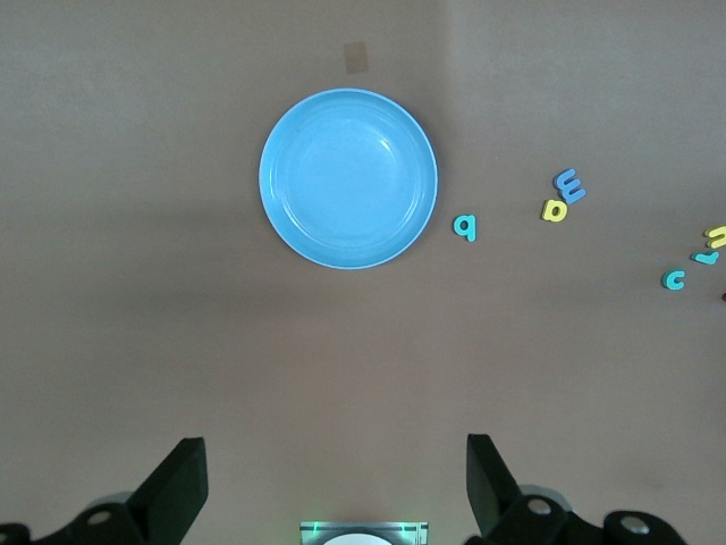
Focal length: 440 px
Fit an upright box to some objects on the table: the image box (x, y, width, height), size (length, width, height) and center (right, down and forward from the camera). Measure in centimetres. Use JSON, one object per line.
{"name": "blue plate", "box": [260, 89, 178, 180], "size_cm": [19.3, 19.1, 1.9], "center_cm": [-1.4, -10.2, 50.1]}

